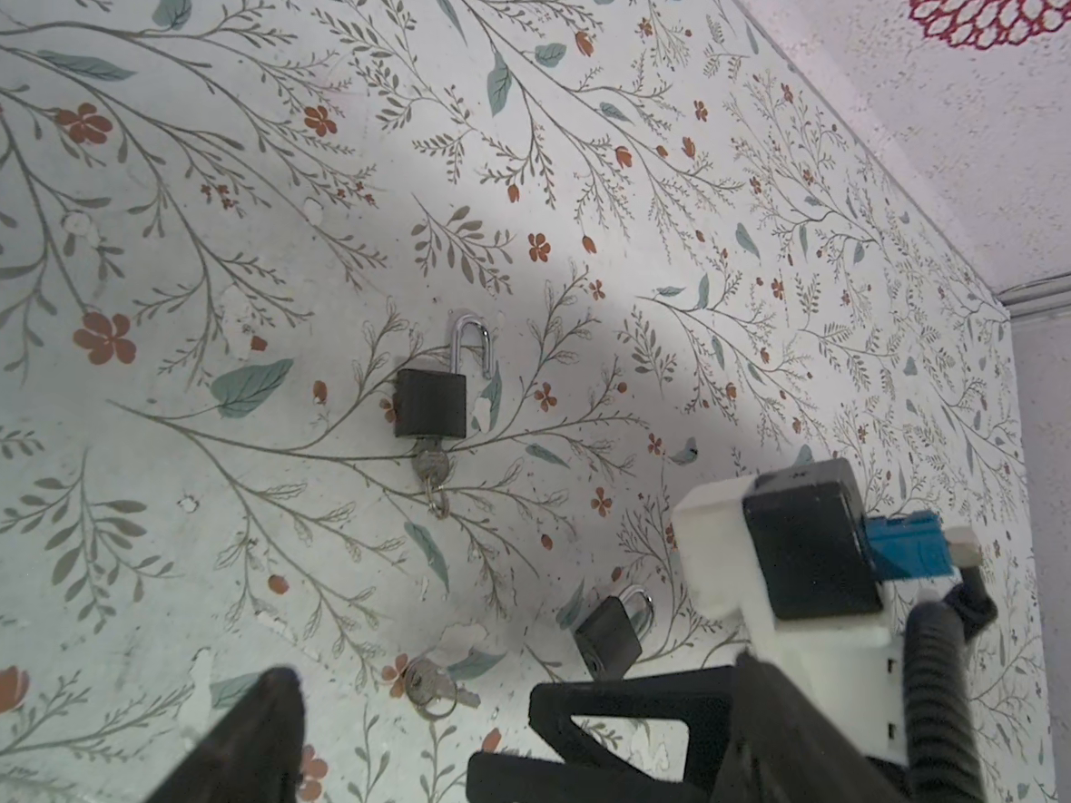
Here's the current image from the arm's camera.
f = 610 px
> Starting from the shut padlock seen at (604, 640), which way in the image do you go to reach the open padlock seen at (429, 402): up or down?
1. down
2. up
2
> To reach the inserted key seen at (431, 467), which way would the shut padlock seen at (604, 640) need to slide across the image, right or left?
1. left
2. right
1
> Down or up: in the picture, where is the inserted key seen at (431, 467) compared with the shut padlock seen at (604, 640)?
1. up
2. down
1
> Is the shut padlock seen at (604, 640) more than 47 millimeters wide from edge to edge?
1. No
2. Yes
1
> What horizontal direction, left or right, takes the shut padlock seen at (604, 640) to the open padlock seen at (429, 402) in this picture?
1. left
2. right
1
